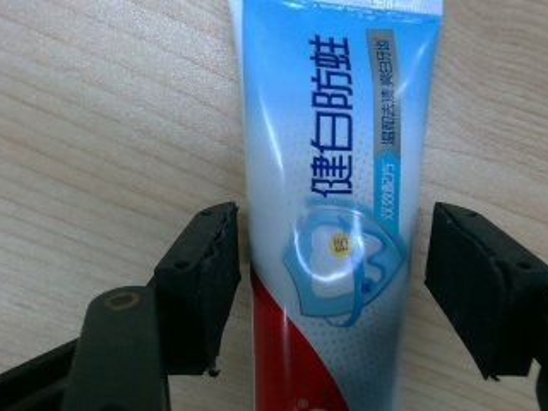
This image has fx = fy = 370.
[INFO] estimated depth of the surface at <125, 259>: 11.3 cm
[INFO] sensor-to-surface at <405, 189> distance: 9.2 cm
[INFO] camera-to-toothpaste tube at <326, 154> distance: 8.9 cm
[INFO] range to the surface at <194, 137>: 10.9 cm
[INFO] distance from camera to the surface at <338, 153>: 8.9 cm
